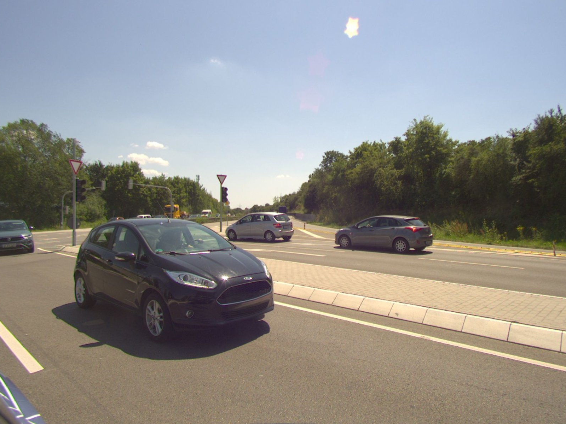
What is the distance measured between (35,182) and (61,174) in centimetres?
520

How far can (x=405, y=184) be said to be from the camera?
115ft

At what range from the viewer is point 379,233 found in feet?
47.0

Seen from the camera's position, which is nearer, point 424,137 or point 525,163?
point 525,163

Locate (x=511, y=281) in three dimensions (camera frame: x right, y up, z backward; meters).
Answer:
(4.95, -1.47, -7.62)

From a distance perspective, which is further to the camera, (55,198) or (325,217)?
(55,198)

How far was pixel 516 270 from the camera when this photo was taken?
30.4 ft

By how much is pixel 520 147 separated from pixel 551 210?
19.3ft

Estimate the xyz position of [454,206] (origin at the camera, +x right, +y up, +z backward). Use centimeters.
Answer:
(1466, 45, -3002)

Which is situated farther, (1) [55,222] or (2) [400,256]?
(1) [55,222]

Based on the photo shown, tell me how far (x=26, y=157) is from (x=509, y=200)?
5728 cm

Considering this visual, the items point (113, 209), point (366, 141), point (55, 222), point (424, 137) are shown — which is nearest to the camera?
point (424, 137)

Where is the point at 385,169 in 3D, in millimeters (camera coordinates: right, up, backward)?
(10066, 4095, -34417)

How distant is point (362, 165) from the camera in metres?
38.8

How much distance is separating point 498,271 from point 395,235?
16.3 feet

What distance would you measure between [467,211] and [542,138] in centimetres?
747

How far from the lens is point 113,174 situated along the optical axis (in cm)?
7211

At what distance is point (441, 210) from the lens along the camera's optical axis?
30958 mm

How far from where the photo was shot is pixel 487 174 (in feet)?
85.8

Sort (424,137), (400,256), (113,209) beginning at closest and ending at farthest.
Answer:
(400,256) → (424,137) → (113,209)

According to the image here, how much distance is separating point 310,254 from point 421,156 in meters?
23.1

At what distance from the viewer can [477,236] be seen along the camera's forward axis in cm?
2358

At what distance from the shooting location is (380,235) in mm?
14328
